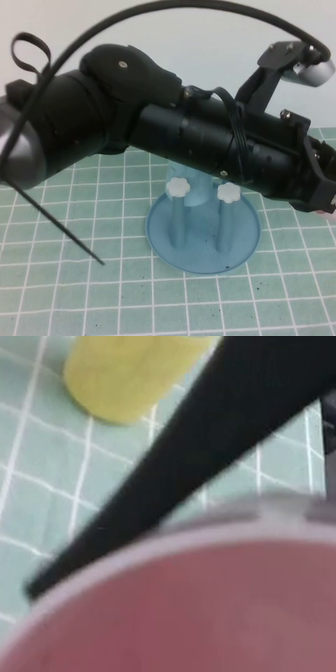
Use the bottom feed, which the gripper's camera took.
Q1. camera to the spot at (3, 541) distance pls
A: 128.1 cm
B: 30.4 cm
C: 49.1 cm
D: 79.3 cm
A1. C

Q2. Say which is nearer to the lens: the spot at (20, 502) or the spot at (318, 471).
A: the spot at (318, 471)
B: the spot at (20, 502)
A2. B

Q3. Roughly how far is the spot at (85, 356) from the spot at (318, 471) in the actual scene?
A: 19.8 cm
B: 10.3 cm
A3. A

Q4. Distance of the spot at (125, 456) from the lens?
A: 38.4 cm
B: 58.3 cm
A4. B

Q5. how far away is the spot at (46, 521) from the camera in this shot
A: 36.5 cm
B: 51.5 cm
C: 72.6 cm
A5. B

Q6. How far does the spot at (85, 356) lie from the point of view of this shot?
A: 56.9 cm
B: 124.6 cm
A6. A

